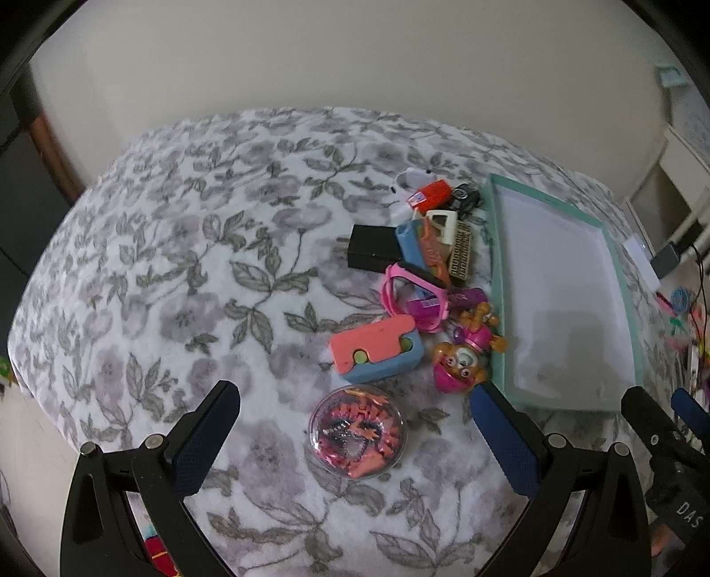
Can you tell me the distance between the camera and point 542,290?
291 millimetres

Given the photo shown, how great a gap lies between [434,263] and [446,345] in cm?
7.6

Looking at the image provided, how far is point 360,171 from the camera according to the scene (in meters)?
0.384

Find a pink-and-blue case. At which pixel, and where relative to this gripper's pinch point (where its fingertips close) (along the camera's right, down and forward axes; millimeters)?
[376,351], offset (18, 1, 80)

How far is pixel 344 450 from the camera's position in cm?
17.7

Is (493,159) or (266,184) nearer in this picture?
(266,184)

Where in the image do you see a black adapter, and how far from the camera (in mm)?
(372, 249), 270 mm

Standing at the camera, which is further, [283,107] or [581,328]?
[283,107]

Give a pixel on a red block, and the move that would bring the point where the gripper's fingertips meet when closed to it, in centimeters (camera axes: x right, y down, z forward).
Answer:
[430, 195], offset (9.1, -16.4, 16.7)

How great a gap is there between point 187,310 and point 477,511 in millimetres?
371

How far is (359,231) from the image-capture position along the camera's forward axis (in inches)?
11.41

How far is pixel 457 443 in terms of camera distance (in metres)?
0.214

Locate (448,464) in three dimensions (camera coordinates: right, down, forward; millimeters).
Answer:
(85, 143, 205)

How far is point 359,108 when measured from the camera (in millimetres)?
427

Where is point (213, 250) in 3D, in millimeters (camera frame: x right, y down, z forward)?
(-180, -70, 314)

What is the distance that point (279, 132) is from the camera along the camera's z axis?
1.489 ft

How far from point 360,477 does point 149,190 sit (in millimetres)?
581

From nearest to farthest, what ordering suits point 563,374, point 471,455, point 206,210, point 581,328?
point 471,455 < point 563,374 < point 581,328 < point 206,210

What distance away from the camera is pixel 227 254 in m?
0.311

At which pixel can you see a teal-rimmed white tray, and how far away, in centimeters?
(496, 284), 27.2 centimeters

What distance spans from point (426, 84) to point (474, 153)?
16.4 centimetres
